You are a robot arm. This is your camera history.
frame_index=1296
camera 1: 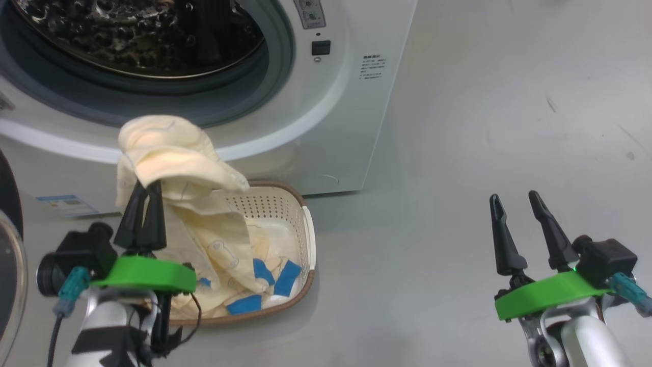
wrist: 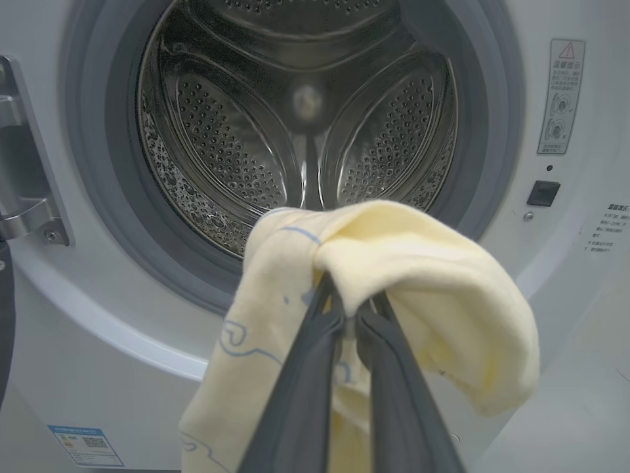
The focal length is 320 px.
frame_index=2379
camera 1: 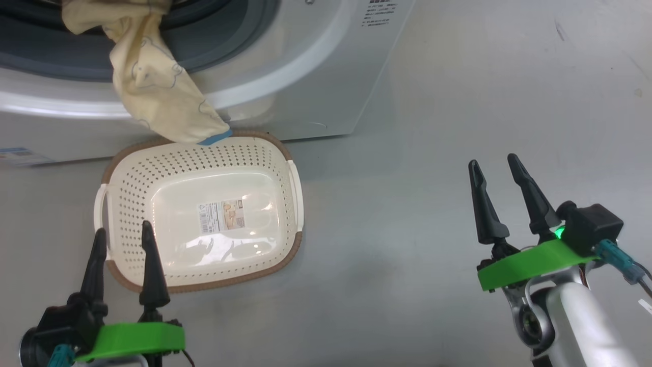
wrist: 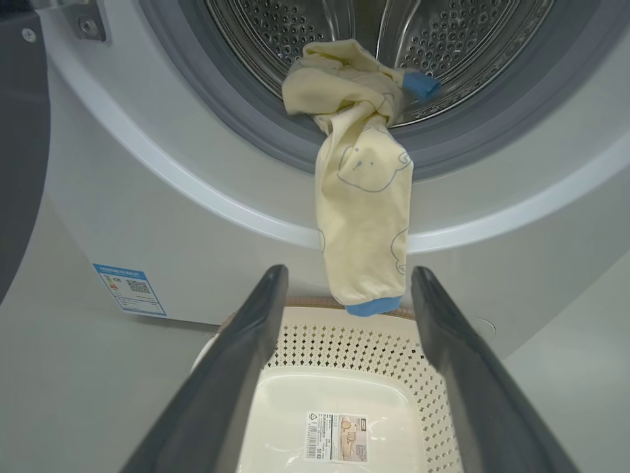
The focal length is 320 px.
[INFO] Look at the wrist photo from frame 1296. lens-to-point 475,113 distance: 220mm
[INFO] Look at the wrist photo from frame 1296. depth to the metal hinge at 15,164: 228mm
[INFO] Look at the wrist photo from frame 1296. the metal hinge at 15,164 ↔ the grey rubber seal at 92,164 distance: 49mm
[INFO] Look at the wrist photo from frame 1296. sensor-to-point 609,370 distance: 652mm
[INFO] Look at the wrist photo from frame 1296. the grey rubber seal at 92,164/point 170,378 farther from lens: point 170,378
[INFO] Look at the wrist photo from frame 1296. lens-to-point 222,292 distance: 303mm
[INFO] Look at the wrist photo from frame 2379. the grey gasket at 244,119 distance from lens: 253mm
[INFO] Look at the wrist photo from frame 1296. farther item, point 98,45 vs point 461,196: point 461,196
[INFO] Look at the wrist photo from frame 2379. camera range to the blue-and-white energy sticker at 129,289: 426mm
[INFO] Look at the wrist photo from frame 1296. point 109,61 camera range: 208mm
